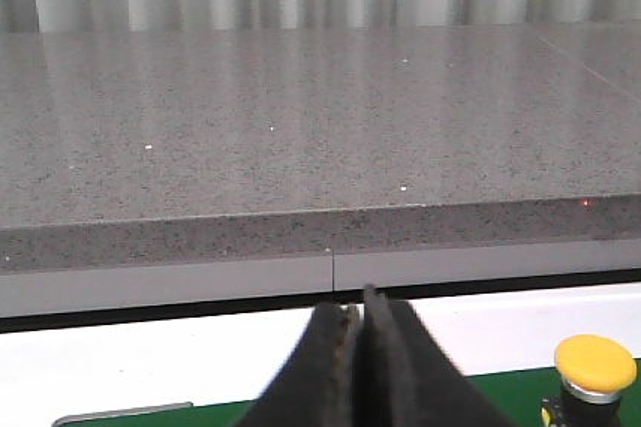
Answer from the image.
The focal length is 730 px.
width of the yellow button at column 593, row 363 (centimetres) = 4
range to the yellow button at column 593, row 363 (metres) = 0.35
